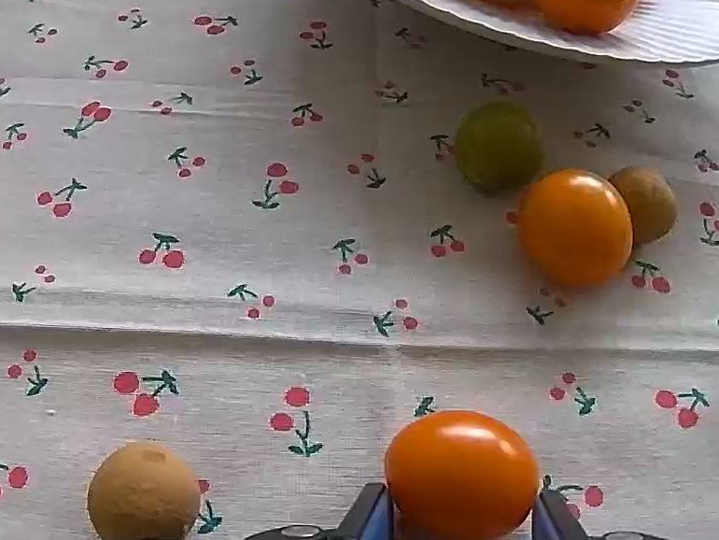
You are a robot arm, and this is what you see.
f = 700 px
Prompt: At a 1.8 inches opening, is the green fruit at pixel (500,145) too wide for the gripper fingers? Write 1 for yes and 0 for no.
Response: 0

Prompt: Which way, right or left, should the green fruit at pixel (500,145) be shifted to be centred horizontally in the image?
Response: Left.

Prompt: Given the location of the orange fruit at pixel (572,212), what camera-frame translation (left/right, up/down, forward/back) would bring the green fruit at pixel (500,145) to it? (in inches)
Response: Right by 0.8 inches, then down by 0.9 inches, then back by 0.6 inches.

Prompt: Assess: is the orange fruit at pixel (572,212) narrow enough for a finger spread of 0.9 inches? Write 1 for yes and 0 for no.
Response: 0

